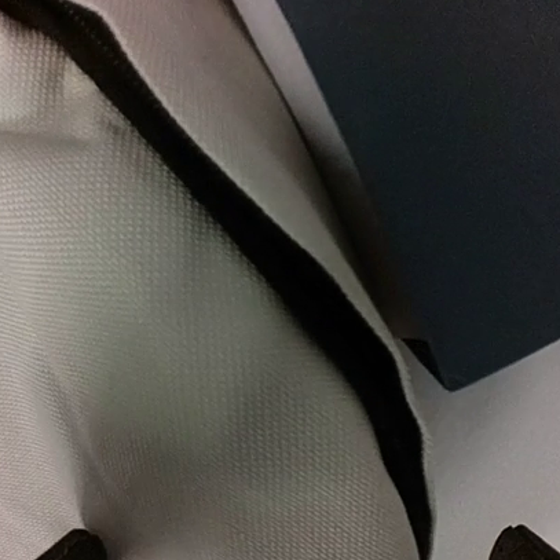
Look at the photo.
<question>I need to point straight at the black zipper. How much left/right, how much up/down in m? Digits only. Positive means right and up.</question>
<answer>[0.000, 0.058]</answer>
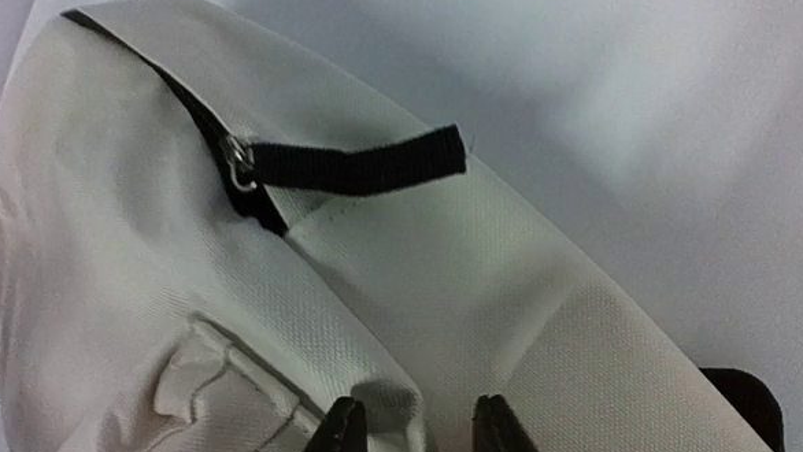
<question>I need to point straight at the bag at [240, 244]. How much left/right, how much up/down in m? Digits only. Positive means right and up.</question>
<answer>[-0.056, 0.011]</answer>
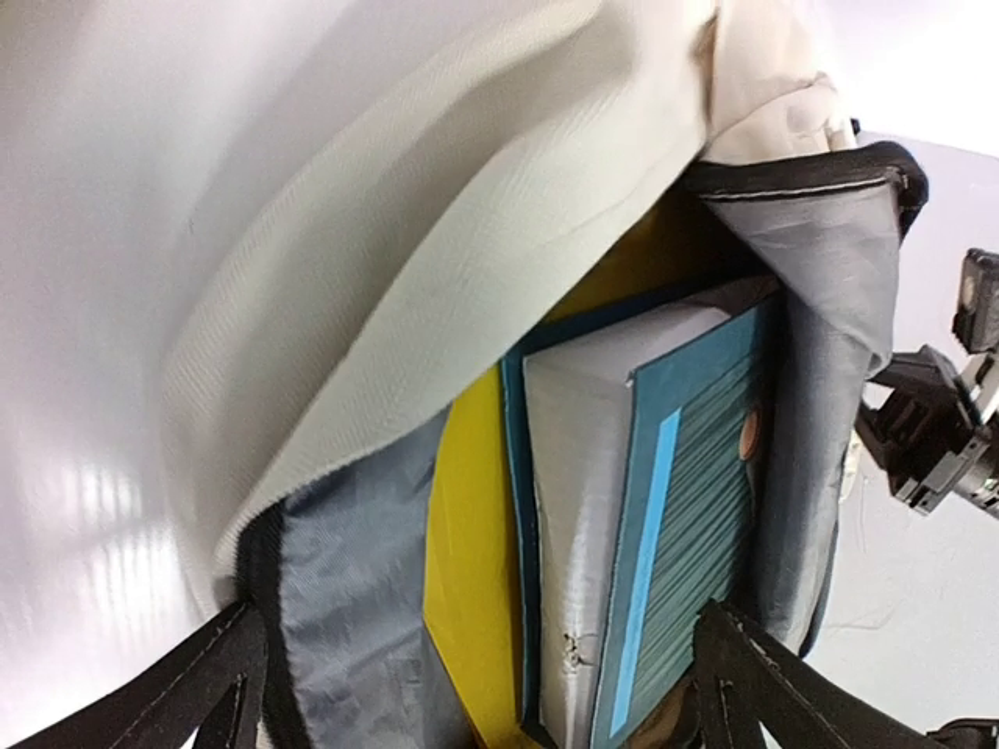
<question>I need to point straight at the teal book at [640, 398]. How much left/right, how much up/down in m? Digits only. Count right and up as positive.</question>
<answer>[0.036, 0.028]</answer>
